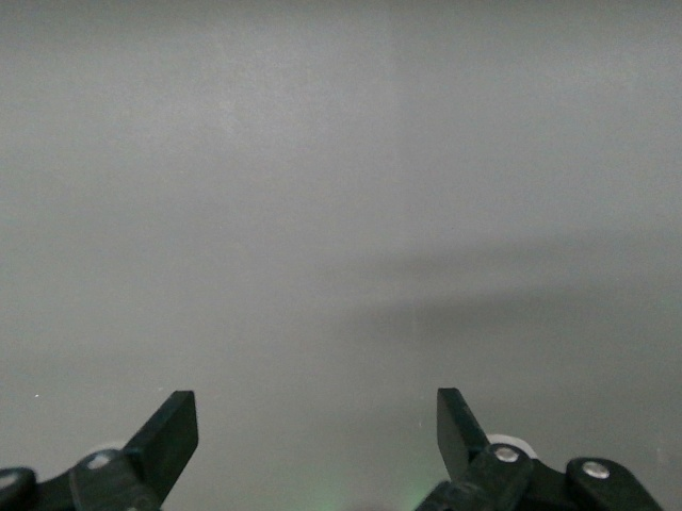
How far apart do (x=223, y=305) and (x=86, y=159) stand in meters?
0.259

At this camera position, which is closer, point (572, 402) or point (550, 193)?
point (550, 193)

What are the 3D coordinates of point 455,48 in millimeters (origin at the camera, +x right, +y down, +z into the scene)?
(134, -256, 495)

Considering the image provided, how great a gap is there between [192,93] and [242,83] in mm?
64

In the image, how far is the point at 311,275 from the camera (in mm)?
562

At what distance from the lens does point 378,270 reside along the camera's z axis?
55.9 cm

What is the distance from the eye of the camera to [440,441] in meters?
0.147

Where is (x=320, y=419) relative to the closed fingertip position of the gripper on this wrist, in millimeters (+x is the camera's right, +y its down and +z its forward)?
(-25, 175, 447)

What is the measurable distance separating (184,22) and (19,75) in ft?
0.718

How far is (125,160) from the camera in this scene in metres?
0.531

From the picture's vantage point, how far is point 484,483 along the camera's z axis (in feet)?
0.308

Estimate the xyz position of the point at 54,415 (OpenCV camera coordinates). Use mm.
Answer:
(-436, 235, 616)

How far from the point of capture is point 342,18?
1.607 feet

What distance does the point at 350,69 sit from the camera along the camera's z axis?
503mm

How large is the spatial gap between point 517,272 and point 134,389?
1.877 ft

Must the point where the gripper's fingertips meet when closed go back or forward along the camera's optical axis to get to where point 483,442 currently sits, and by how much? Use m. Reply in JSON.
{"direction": "back", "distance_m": 0.049}

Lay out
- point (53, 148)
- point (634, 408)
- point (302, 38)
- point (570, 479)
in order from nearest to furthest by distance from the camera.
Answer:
point (570, 479), point (302, 38), point (53, 148), point (634, 408)

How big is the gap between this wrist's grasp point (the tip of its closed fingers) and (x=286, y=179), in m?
0.411

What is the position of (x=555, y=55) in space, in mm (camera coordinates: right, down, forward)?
(256, -247, 495)

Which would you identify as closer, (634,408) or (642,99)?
(642,99)

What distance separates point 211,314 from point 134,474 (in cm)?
49.3

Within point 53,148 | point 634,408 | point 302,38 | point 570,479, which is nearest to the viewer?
point 570,479

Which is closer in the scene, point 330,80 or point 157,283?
point 330,80

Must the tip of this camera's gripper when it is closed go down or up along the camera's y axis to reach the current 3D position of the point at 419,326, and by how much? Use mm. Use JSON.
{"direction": "down", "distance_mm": 30}

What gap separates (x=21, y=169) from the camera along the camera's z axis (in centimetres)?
53.6

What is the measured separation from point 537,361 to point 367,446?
0.279 meters

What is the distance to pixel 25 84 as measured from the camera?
512mm
